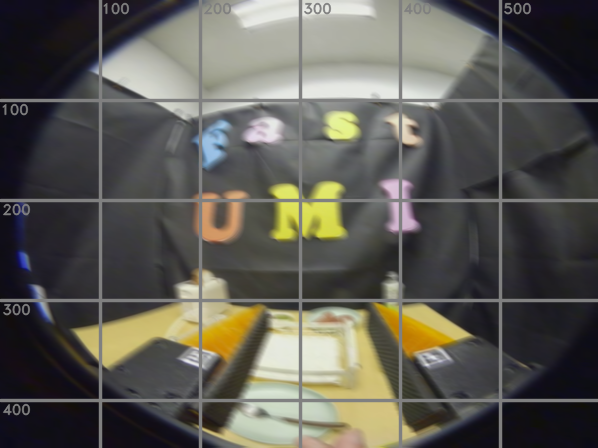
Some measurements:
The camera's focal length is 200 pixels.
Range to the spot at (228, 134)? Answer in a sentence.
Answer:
The spot at (228, 134) appears at a camera distance of 44.1 inches.
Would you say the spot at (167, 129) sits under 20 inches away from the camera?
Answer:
No.
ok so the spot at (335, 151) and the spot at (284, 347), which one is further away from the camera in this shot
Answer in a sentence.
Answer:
Of the pair the spot at (335, 151) and the spot at (284, 347), the one farther out is the spot at (335, 151).
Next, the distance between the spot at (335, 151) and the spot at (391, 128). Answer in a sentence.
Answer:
The spot at (335, 151) and the spot at (391, 128) sit about 17.0 inches from each other.
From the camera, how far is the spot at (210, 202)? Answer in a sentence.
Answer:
From the look of it, the spot at (210, 202) is 41.3 inches from the camera.
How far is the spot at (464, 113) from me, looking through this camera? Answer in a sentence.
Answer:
The image puts the spot at (464, 113) at a depth of 26.1 inches.
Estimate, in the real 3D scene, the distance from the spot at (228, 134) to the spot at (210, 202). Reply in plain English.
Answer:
Straight-line distance, the spot at (228, 134) to the spot at (210, 202): 20.7 inches.
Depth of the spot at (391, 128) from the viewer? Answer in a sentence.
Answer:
The spot at (391, 128) lies at roughly 40.1 inches from the camera.
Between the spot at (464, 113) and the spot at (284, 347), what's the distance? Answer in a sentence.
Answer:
Between the spot at (464, 113) and the spot at (284, 347), the distance is 59.5 inches.
